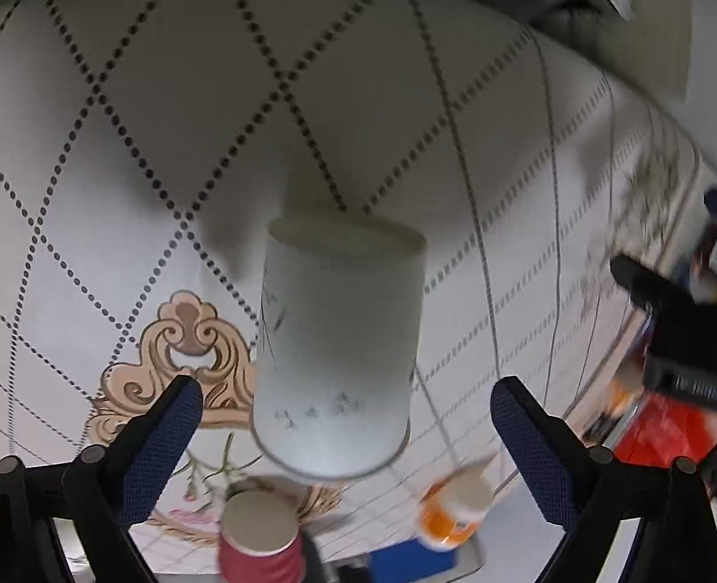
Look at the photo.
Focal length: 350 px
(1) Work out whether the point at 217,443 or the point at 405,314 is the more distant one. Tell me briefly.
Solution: The point at 217,443 lies farther out.
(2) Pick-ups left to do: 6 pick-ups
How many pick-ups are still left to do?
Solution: 6 pick-ups
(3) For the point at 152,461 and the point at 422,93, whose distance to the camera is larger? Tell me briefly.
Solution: the point at 422,93
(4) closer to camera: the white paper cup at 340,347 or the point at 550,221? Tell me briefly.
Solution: That would be the white paper cup at 340,347.
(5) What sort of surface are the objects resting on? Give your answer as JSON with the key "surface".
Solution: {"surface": "table with a patterned light-coloured covering"}
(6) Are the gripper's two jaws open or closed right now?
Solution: The gripper's jaws are open, with a wide gap between them.
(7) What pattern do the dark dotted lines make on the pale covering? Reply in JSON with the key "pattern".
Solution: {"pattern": "criss-crossing diamond lattice"}
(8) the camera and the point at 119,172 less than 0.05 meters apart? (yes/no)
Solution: No
